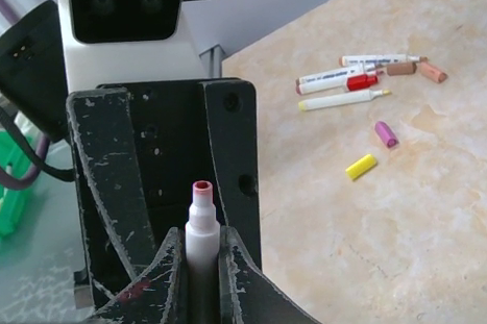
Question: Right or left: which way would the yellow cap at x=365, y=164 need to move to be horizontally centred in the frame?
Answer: left

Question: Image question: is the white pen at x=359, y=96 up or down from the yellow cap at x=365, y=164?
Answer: up

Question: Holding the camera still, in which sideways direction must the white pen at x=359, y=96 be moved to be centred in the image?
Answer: left

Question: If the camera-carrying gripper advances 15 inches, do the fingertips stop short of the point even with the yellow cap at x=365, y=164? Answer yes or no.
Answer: No.

